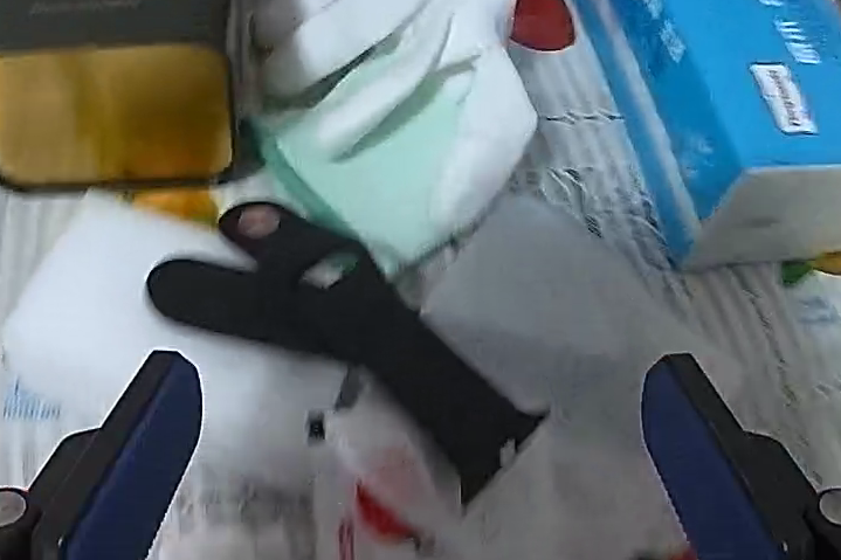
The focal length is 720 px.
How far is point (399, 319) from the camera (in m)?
0.162
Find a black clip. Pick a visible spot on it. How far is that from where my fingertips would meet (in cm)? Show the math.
Where the fingertips would meet: at (421, 362), depth ≈ 13.1 cm
Black clip: at (342, 329), depth ≈ 15.8 cm
Ahead = object depth − fingertip depth = 15.8 − 13.1 = 2.7 cm
Right of the fingertips ≈ -1.8 cm
Down from the fingertips ≈ 0.0 cm
Straight-line distance = √(ahead² + right² + down²) = √(2.7² + (-1.8)² + 0.0²) = 3.2 cm
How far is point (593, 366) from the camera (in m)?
0.199
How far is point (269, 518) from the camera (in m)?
0.158
